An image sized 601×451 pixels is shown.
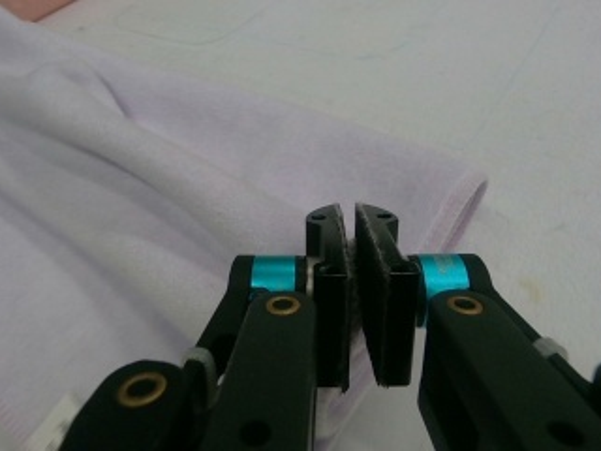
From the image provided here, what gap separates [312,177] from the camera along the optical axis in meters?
0.179

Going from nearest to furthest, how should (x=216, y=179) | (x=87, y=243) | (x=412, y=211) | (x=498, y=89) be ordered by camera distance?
(x=412, y=211) < (x=216, y=179) < (x=87, y=243) < (x=498, y=89)

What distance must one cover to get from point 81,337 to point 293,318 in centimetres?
14.3

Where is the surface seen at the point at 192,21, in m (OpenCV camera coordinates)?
(-0.091, -0.172, 0.344)

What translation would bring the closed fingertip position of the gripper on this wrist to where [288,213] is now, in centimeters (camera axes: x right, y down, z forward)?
(-1.5, -1.1, 5.0)

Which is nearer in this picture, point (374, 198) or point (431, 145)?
point (374, 198)

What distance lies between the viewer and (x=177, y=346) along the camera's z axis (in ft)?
0.513

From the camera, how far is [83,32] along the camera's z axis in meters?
0.372

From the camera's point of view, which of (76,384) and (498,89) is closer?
(76,384)

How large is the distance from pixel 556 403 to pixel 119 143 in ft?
0.639

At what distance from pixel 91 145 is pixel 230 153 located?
69 millimetres

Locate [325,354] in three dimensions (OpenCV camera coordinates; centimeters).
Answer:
(0.5, 2.6, 8.2)

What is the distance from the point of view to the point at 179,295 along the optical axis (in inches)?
6.25

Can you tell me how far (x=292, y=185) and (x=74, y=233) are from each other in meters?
0.110

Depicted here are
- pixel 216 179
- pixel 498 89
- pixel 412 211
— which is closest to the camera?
pixel 412 211

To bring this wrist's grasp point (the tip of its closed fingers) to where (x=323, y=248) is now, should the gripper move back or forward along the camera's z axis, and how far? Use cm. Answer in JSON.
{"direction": "back", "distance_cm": 2.3}

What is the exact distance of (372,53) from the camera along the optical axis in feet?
0.864

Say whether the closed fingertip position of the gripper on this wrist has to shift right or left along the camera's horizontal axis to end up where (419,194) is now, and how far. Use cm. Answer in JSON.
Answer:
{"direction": "right", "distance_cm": 3.4}

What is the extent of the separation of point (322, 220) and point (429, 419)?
0.157 ft

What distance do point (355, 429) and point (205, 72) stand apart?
9.84 inches

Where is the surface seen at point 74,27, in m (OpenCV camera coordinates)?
(-0.213, -0.187, 0.385)

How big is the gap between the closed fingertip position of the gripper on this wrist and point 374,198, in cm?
5.6

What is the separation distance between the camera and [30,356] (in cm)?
17.1

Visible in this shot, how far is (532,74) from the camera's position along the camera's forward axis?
8.76 inches

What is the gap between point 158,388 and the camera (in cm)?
5.4

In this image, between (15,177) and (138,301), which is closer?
(138,301)

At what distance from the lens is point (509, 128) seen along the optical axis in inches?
7.88
